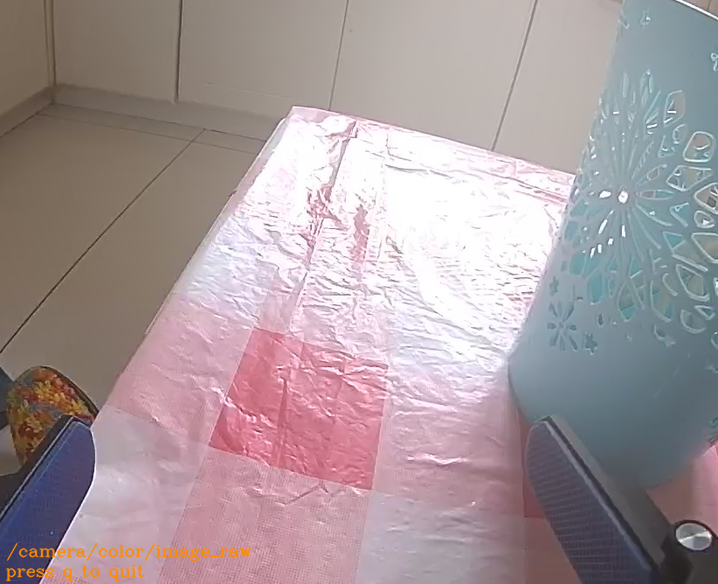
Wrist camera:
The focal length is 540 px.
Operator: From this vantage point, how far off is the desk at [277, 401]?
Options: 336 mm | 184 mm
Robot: 184 mm
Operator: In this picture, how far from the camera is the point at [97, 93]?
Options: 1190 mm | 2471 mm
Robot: 1190 mm
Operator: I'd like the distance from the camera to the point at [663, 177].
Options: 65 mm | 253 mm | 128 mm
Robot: 128 mm
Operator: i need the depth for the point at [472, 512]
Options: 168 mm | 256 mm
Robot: 168 mm
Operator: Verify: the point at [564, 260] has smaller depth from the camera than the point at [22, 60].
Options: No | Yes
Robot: Yes
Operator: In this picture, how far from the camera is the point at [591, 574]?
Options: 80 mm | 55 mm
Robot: 80 mm
